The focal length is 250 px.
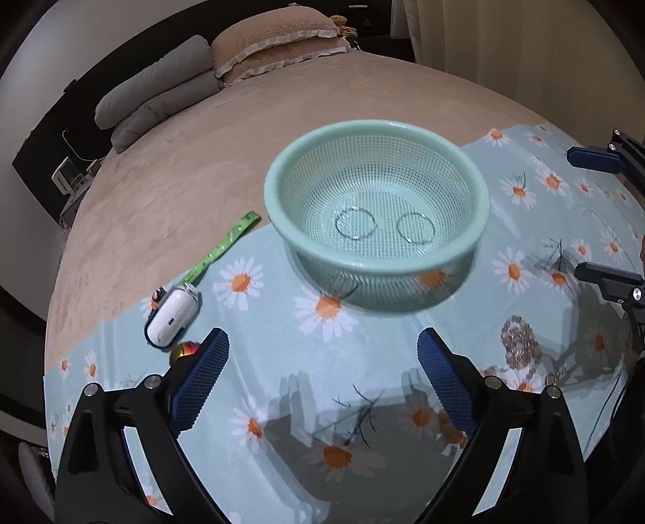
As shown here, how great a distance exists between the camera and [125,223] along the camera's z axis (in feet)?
1.312

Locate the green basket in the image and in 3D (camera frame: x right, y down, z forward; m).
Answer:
(377,133), at (0.066, -0.155, 0.267)

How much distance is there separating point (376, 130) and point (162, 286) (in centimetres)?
33.3

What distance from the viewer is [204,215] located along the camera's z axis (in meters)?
0.331

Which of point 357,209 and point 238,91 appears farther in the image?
point 238,91

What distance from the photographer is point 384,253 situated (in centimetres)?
25.0

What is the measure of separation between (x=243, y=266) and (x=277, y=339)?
9.4cm

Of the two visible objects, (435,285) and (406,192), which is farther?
(406,192)

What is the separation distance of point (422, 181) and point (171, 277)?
0.342 m

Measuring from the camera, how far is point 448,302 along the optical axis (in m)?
0.211

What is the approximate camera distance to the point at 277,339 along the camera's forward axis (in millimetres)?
216

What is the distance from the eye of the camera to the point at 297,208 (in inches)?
10.25

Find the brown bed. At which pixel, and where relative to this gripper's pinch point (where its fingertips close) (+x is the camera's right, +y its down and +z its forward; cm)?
[193, 153], offset (-29.7, -28.7, 35.0)

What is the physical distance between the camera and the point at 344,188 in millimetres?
304

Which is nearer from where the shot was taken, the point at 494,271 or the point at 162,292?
the point at 494,271

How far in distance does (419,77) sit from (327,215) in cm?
67.4

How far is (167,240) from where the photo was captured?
0.323 meters

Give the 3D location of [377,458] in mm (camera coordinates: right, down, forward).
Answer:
(44, 154, 147)

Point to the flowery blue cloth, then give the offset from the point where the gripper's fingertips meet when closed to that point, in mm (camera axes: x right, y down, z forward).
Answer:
(281, 330), offset (-36, 28, 90)

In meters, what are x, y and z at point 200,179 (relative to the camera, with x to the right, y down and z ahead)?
(-0.221, -0.150, 0.397)
